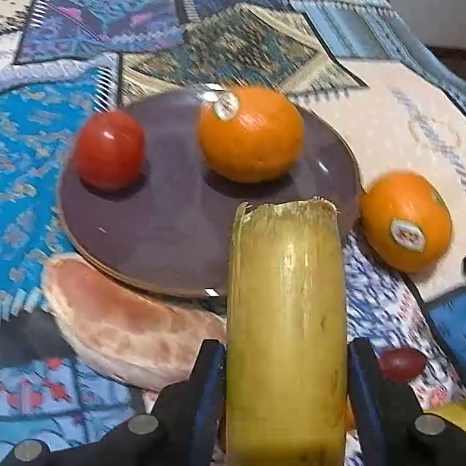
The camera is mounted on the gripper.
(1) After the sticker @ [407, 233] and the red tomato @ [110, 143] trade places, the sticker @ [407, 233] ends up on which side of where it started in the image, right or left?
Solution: Left
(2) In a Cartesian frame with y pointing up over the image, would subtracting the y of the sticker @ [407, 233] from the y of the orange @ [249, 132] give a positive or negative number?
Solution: Positive
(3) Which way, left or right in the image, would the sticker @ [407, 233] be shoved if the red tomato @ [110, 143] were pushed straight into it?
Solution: Right
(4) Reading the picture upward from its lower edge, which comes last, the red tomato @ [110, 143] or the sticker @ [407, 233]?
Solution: The red tomato
